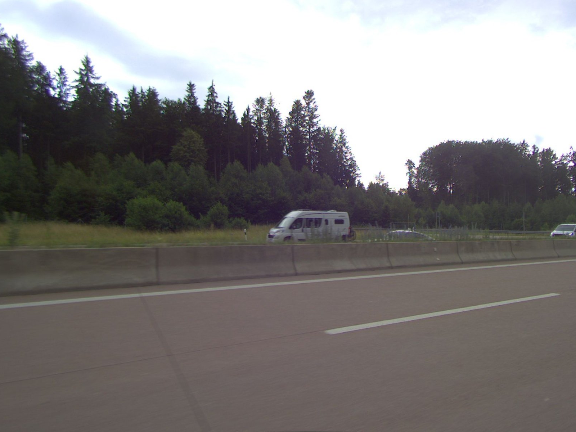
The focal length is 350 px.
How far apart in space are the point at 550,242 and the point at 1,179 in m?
59.3

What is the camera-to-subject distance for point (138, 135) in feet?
262

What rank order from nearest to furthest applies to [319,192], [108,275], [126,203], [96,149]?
[108,275] → [126,203] → [319,192] → [96,149]

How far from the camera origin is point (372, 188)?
246 feet

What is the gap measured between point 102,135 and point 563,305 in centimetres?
7848

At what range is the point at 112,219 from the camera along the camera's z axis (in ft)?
167

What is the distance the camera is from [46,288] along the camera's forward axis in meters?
7.25

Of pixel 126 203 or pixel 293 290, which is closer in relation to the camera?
pixel 293 290

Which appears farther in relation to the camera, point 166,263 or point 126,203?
point 126,203

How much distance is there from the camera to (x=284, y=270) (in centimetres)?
956

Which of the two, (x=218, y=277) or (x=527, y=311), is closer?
(x=527, y=311)

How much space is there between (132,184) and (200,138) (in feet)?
67.4

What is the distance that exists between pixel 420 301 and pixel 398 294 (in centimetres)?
55

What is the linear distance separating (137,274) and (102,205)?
46.6 meters

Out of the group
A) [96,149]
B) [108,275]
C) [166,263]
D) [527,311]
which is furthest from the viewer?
[96,149]

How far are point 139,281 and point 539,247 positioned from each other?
55.2 feet

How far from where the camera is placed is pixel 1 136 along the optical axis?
2576 inches

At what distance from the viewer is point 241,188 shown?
60.3 meters

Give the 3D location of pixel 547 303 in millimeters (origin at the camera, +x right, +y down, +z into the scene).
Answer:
(4818, 1557, 6248)

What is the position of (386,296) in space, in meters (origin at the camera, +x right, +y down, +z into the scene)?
(1.93, 1.51, 6.82)

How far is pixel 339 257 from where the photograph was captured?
10585 millimetres

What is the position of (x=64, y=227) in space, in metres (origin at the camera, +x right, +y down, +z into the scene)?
(-21.68, 1.09, 36.17)

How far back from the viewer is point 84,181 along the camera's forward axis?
5217 centimetres
